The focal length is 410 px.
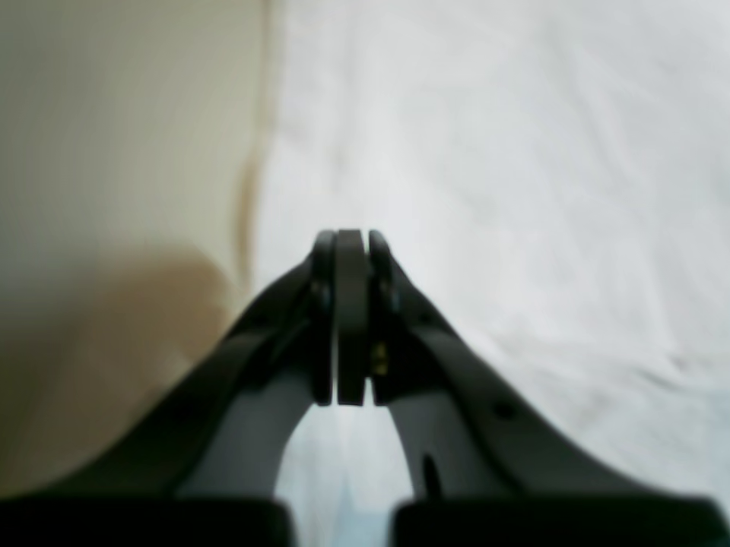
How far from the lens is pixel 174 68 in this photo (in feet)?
0.60

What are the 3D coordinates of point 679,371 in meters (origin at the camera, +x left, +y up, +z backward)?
(-0.116, -0.036, -0.156)

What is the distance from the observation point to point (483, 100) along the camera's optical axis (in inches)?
6.95

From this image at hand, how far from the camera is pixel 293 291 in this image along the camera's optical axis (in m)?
0.10

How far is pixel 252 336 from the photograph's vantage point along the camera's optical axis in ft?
0.27

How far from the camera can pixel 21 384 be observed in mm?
176

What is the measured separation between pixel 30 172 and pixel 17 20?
0.08 metres

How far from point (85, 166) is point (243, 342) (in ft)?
0.53

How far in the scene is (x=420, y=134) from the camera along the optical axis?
17.6 centimetres

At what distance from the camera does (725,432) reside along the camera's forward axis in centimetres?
15.3

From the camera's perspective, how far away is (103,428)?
175 mm

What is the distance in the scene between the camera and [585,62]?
0.17 m

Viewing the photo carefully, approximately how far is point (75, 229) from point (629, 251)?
0.768 ft

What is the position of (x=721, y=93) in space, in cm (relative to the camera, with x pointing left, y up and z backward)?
(-13.7, 6.9, -16.4)

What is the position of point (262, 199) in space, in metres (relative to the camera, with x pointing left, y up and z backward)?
(0.044, 0.031, -0.174)

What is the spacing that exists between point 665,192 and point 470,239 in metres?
0.08

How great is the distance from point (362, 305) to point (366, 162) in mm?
93

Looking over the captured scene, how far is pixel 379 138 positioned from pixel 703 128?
0.410ft
